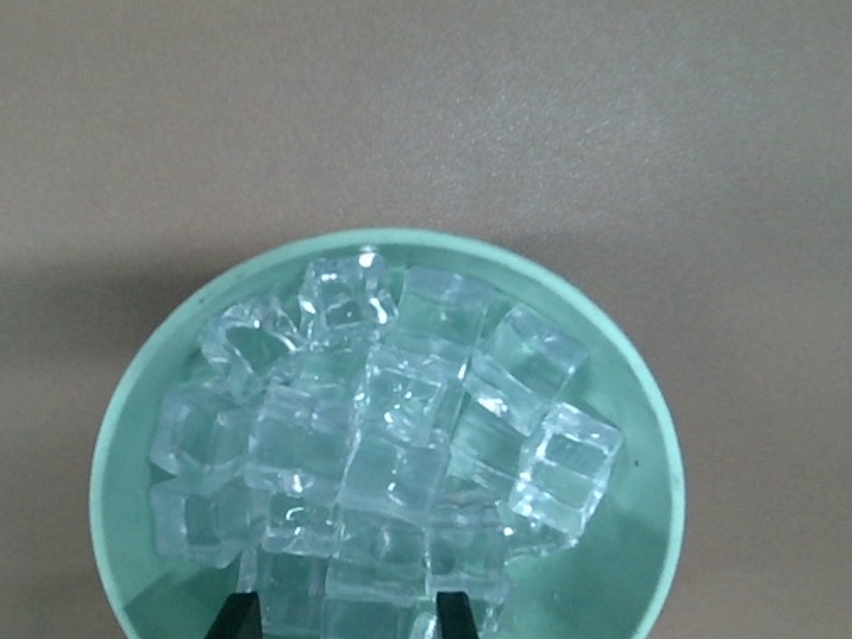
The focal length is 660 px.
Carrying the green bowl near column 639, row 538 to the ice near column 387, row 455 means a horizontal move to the left in the frame.
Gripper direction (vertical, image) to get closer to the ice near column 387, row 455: up.
